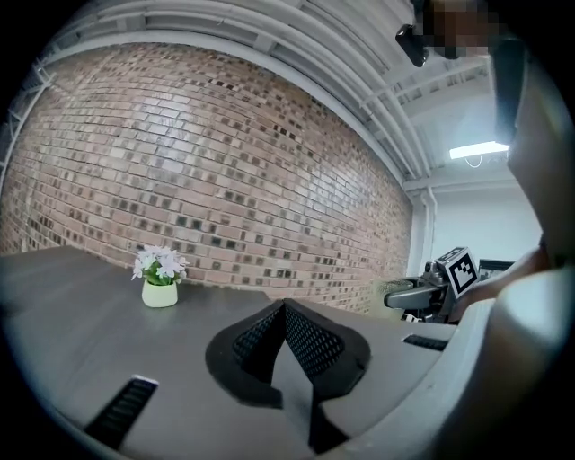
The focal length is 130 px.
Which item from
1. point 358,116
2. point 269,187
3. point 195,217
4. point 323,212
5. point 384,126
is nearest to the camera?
point 195,217

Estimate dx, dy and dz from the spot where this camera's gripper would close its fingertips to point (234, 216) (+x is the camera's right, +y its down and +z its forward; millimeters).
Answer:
(-275, -116, 552)

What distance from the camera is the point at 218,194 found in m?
0.62

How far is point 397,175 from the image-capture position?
5.788 feet

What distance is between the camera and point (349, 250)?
1.10m

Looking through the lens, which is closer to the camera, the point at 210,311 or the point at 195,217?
the point at 210,311

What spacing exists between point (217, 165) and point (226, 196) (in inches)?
6.60

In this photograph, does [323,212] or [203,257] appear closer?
[203,257]

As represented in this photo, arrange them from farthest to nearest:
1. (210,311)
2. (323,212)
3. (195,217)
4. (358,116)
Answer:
(358,116)
(323,212)
(195,217)
(210,311)

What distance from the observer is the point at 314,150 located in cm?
90.5

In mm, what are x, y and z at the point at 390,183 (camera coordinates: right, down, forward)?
(1464, -632, 1590)

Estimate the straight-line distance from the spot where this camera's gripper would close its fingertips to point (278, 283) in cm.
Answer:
73.8

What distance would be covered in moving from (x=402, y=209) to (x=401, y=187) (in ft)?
1.27

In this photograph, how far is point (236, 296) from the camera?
1.946 ft

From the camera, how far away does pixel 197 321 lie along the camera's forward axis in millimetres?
329

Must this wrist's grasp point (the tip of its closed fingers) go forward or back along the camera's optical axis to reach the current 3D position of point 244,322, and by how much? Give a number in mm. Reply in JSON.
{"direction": "back", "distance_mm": 42}

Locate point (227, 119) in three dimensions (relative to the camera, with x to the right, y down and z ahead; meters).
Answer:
(-0.336, -0.626, 0.613)

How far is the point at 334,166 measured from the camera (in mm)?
1007

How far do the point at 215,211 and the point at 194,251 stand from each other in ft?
0.71

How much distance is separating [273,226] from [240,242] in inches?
8.02

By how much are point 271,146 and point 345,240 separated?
0.90 meters

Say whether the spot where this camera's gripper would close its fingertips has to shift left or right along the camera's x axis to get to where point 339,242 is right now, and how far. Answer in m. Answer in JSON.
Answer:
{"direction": "right", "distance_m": 0.410}

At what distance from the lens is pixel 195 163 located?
55.7cm

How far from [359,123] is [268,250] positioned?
1.73m

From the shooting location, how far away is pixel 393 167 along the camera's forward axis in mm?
1695

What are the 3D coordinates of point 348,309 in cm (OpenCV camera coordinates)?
(60.5, 80.1, 115.1)

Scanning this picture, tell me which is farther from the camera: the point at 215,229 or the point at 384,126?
the point at 384,126
